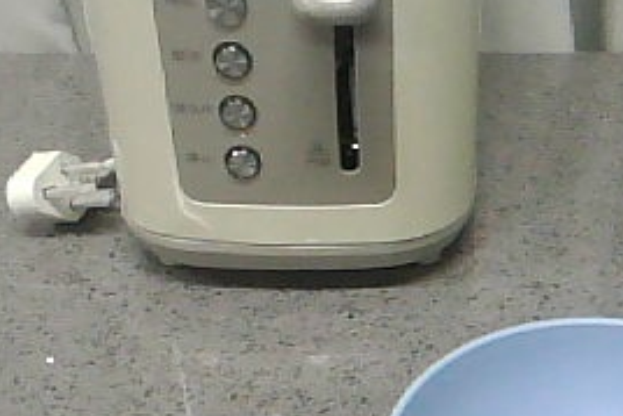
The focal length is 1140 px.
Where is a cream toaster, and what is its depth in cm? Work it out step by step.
Location: (270, 26)
Edge pixels: (89, 24), (477, 34)
Size in pixels = √((477 − 89)² + (34 − 24)²) = 388 px
True size ≈ 14.1 cm
Distance = focal length × true size ÷ size in pixels = 1140 × 14.1 ÷ 388 = 41.4 cm
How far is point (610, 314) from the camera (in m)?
0.466
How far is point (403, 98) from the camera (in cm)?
42.4
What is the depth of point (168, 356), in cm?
43.9
